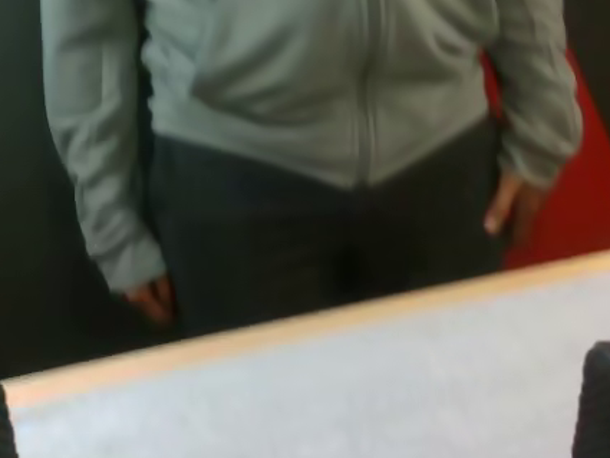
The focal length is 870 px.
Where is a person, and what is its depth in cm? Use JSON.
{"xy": [313, 27], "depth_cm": 76.3}
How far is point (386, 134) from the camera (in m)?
0.869
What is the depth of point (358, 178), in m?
0.885
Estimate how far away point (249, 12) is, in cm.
76.5
